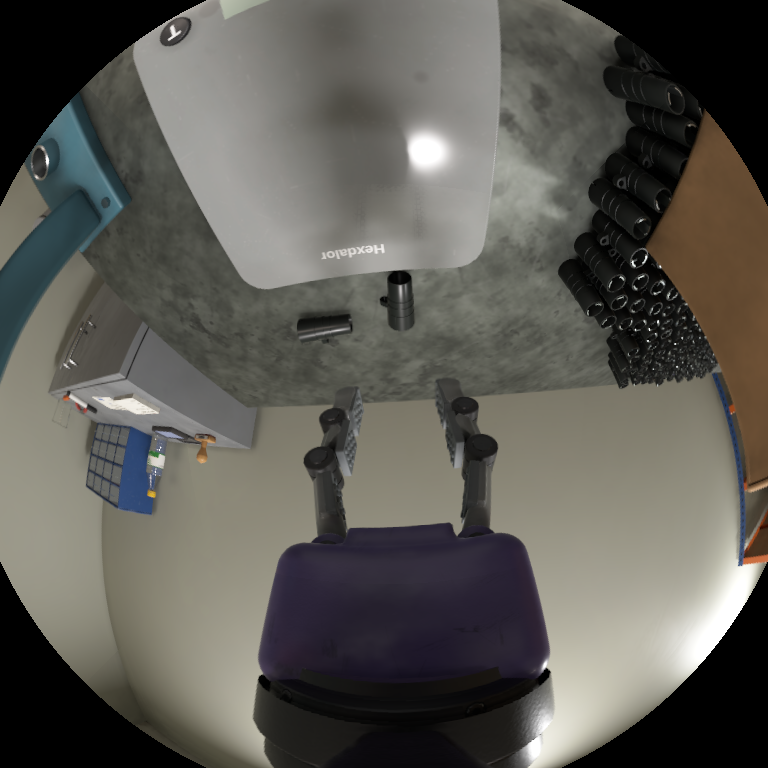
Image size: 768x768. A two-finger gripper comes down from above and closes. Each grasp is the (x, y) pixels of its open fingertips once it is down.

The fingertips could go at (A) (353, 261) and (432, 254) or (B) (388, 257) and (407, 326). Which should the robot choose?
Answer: B

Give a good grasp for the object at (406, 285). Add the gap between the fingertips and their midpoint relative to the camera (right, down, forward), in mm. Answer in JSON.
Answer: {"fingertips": [[366, 299], [426, 295]], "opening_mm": 49, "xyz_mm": [10, -70, 197]}

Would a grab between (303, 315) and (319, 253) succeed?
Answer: No

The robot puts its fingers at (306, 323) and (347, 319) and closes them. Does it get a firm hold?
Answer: No

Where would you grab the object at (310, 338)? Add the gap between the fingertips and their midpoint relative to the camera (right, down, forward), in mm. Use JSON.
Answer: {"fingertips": [[295, 328], [362, 320]], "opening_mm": 65, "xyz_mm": [-52, -55, 225]}

